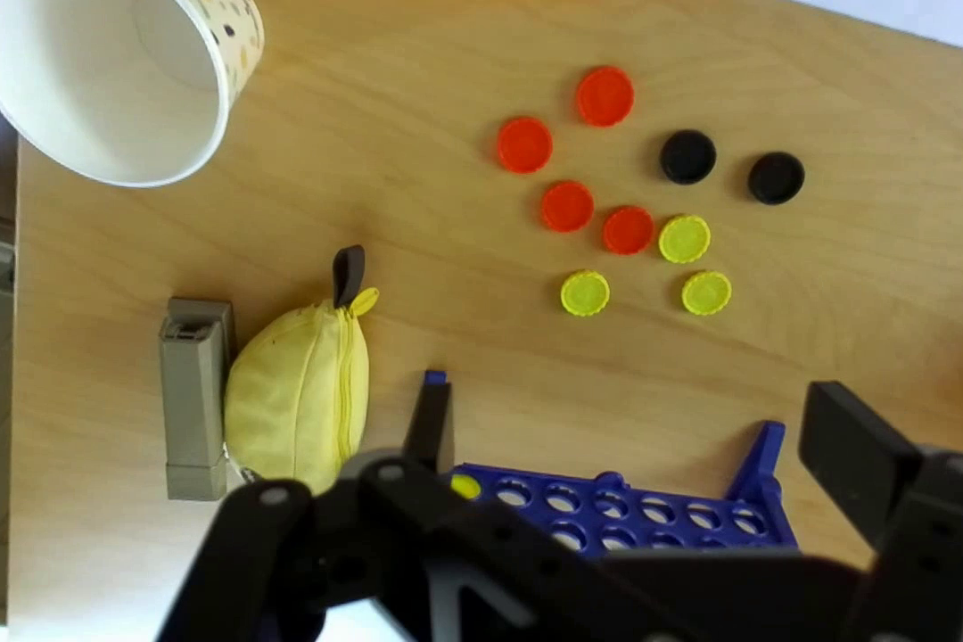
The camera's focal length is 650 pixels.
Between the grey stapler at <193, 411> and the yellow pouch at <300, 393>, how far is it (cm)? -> 7.0 centimetres.
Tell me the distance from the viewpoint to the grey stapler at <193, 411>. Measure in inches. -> 16.5 inches.
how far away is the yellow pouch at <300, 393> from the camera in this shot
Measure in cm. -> 41.6 centimetres.
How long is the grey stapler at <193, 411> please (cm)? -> 13.5 centimetres.
